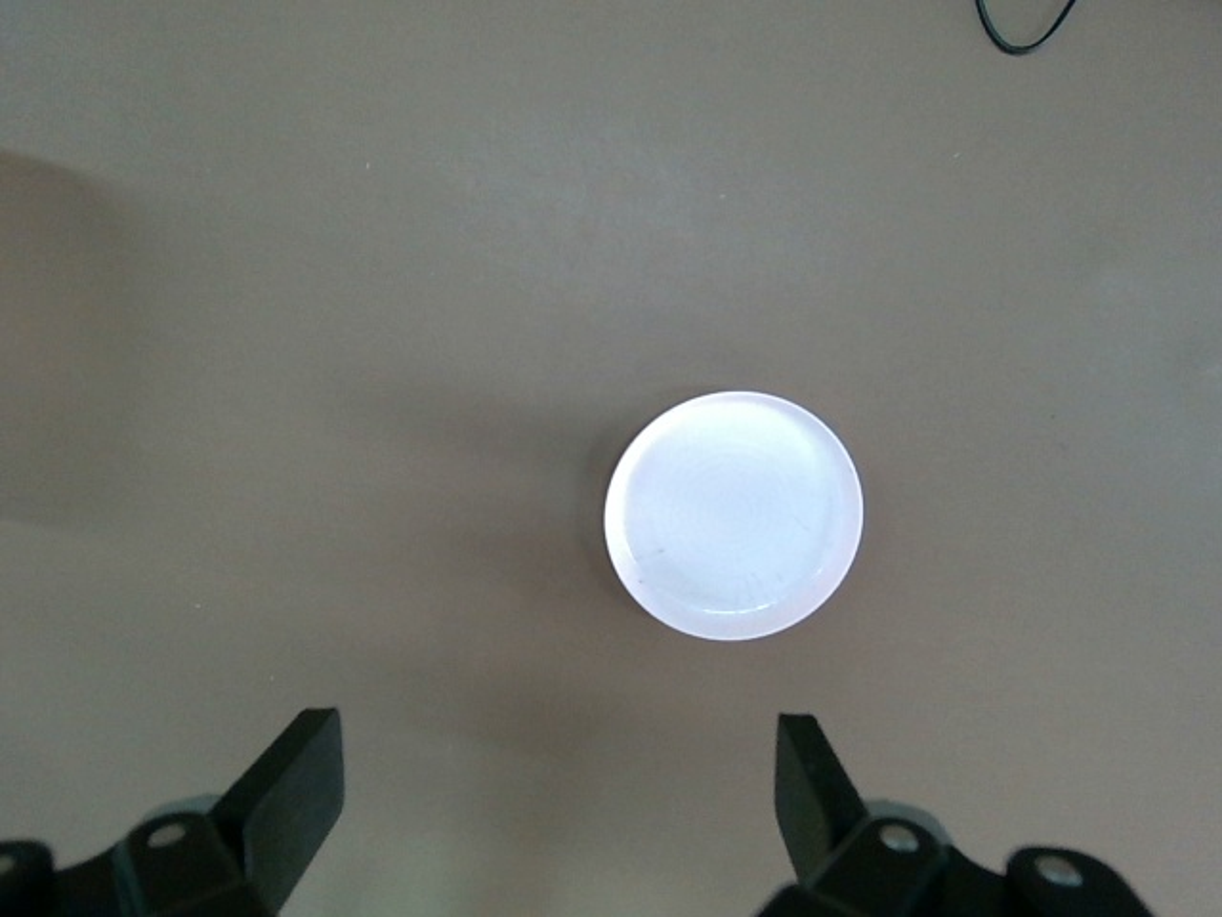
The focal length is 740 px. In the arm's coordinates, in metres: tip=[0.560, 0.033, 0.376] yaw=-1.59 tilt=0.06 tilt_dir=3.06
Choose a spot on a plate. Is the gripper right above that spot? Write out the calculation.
Plate: at (732, 520)
Where the gripper would land: (597, 451)
Offset right in the image ≈ 0.098 m
Offset up in the image ≈ -0.051 m
Image right, in the arm's axes = (cos(yaw), sin(yaw)) = (cos(-1.59), sin(-1.59)) = (-0.019, -1.000)
Image up, in the arm's axes = (-sin(yaw), cos(yaw)) = (1.000, -0.019)
Move = offset right * image right + offset up * image up = 0.098 * (-0.019, -1.000) + (-0.051) * (1.000, -0.019) = (-0.053, -0.097) m
New position = tip + move = (0.560, 0.033) + (-0.053, -0.097) = (0.507, -0.064) m
Distance to move = sqrt((-0.053)^2 + (-0.097)^2) = 0.111 m
Lined up (within 0.02 m)? 0.111 >= 0.02, so no
